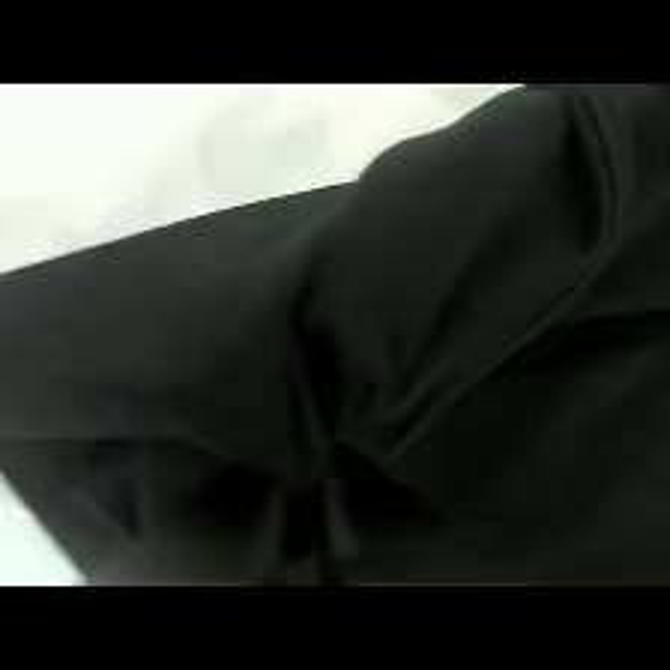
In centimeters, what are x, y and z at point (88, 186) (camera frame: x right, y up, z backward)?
(-6.8, 4.9, -21.9)

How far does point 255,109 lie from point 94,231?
6.3cm

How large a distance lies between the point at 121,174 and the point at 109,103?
0.068 ft

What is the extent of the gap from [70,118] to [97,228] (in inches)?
1.31

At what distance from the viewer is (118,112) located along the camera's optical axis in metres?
0.213

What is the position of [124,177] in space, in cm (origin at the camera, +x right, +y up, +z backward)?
(-5.7, 5.1, -21.9)

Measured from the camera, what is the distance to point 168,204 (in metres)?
0.222

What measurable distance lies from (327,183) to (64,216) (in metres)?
0.082

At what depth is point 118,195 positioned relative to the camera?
220 millimetres

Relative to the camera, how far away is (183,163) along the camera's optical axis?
0.218 metres

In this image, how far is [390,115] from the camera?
0.217 m

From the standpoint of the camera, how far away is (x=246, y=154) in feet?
0.717

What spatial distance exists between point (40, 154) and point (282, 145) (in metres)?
0.073

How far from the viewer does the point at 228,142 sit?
0.217m

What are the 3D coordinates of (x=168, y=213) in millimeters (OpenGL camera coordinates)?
(-44, 41, -223)

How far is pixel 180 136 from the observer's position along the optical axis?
0.709 feet

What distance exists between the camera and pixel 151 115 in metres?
0.214

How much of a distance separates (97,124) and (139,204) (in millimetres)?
26
